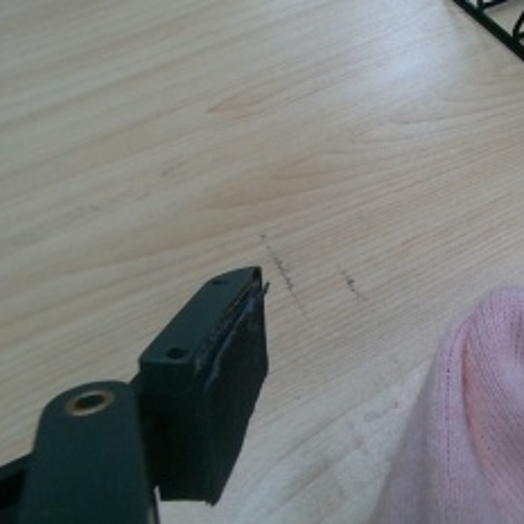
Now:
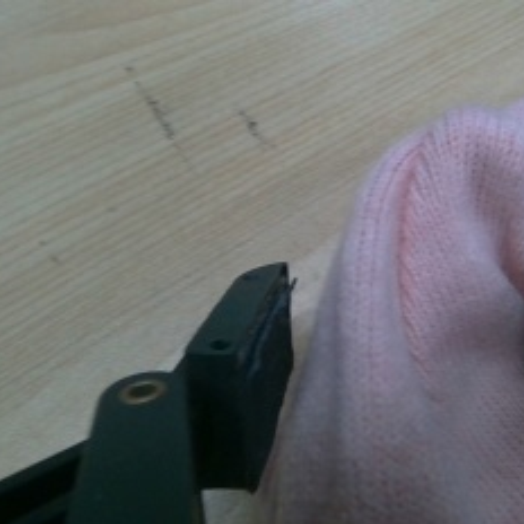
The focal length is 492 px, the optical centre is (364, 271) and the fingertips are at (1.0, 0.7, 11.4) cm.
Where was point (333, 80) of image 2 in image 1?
[412, 249]
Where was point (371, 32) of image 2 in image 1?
[441, 213]
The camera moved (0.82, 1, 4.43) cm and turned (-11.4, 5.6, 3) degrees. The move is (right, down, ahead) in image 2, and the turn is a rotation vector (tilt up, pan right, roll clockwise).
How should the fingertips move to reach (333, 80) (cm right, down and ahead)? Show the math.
Same point in image 1: (412, 249)
Lens distortion: small
Corrected for the turn = (412, 249) rotated by (11.4, -5.6, -3) degrees = (360, 148)
Shift in y = 148 − 80 = 68 px
Pixels from centre = 148 − 271 = -123 px
Depth = (focal length × move down − pixels from centre × move ahead) ÷ shift = (492 × 1 − (-123) × 4.43) ÷ 68 = (492 − (-544.89)) ÷ 68 = 1036.89 ÷ 68 = 15.2 cm
Right of the camera = (x − centre x) × depth ÷ focal length = (333 − 364) × 15.2 ÷ 492 = -1.0 cm
Down from the camera = (y − centre y) × depth ÷ focal length = (80 − 271) × 15.2 ÷ 492 = -5.9 cm
Offset = (right, down, depth) − fingertips = (-1.0, -5.9, 15.2) − (1.0, 0.7, 11.4) = (-2.0, -6.6, 3.8) cm
Would closing now pinch that exact spot? no
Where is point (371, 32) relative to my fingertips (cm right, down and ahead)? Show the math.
Same point in image 1: (441, 213)
Lens distortion: small
Corrected for the turn = (441, 213) rotated by (11.4, -5.6, -3) degrees = (389, 108)
Shift in y = 108 − 32 = 76 px
Pixels from centre = 108 − 271 = -163 px
Depth = (focal length × move down − pixels from centre × move ahead) ÷ shift = (492 × 1 − (-163) × 4.43) ÷ 76 = (492 − (-722.09)) ÷ 76 = 1214.09 ÷ 76 = 16.0 cm
Right of the camera = (x − centre x) × depth ÷ focal length = (371 − 364) × 16.0 ÷ 492 = 0.2 cm
Down from the camera = (y − centre y) × depth ÷ focal length = (32 − 271) × 16.0 ÷ 492 = -7.8 cm
Offset = (right, down, depth) − fingertips = (0.2, -7.8, 16.0) − (1.0, 0.7, 11.4) = (-0.8, -8.5, 4.6) cm
Would closing now pinch that exact spot? no
